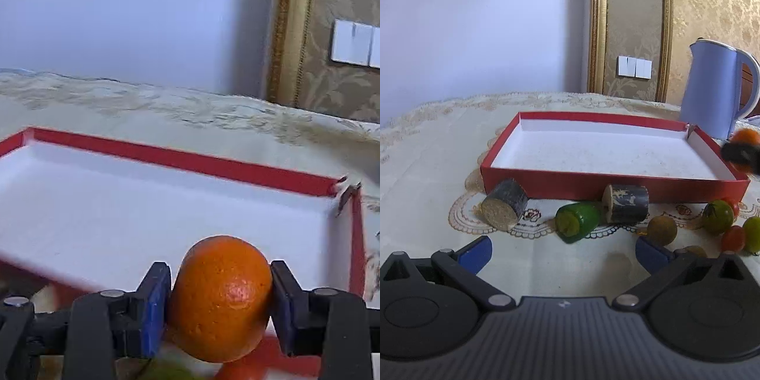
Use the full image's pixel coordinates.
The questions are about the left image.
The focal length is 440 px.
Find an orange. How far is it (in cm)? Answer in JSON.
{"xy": [221, 299], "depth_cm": 11.6}
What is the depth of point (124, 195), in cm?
37.2
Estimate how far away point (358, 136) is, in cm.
60.2
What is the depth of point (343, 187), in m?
0.363
